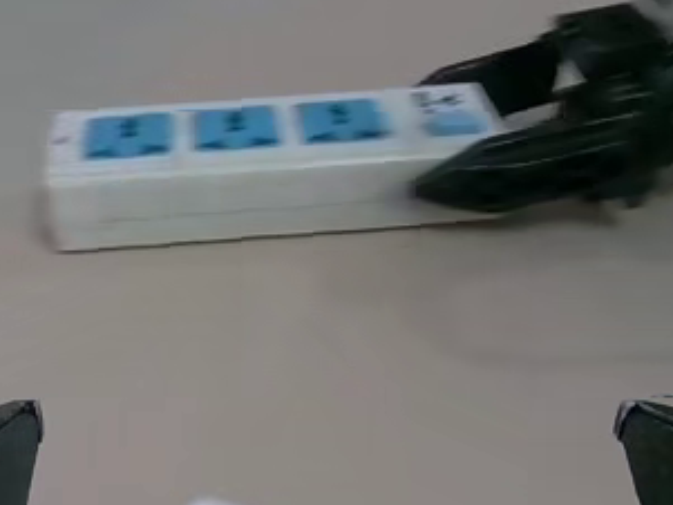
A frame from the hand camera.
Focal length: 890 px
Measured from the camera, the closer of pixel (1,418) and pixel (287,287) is pixel (1,418).
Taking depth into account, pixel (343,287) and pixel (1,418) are 0.227 m apart.
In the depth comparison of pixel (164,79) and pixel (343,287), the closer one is pixel (343,287).
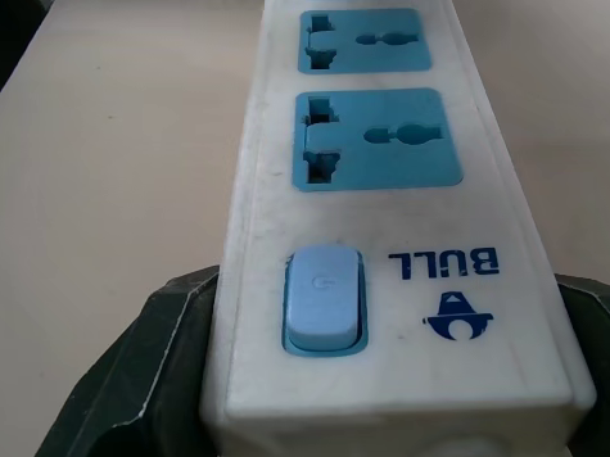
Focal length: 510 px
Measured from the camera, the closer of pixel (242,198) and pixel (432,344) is pixel (432,344).
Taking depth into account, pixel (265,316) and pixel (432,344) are 0.024 m apart.
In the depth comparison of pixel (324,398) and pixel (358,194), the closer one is pixel (324,398).
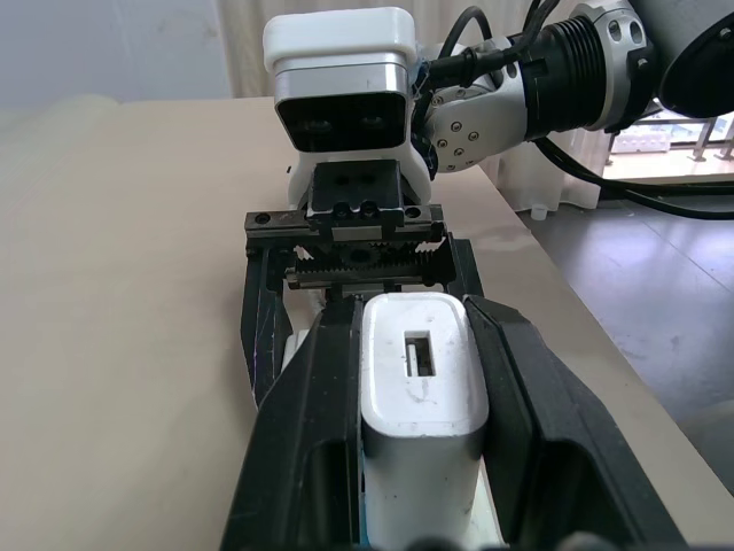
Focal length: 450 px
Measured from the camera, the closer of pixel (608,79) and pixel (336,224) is pixel (336,224).
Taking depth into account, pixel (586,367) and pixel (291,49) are 0.167 m apart.
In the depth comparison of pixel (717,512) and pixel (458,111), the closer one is pixel (717,512).
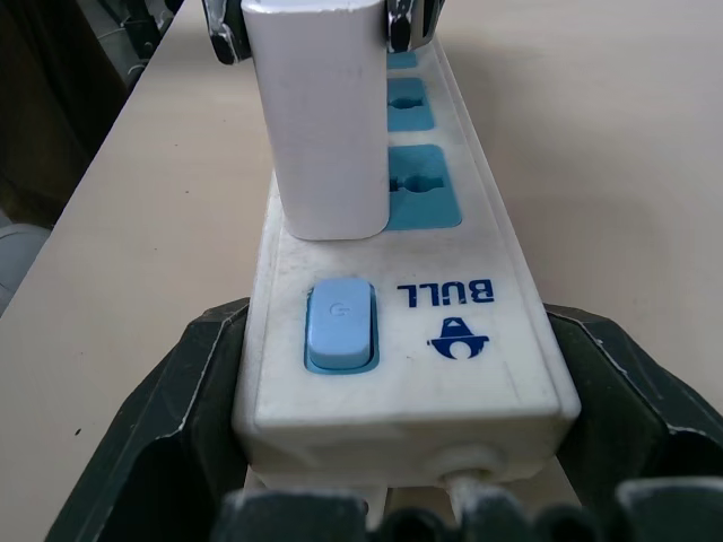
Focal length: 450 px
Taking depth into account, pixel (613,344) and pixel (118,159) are 0.183 m apart.
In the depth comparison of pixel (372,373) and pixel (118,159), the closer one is pixel (372,373).
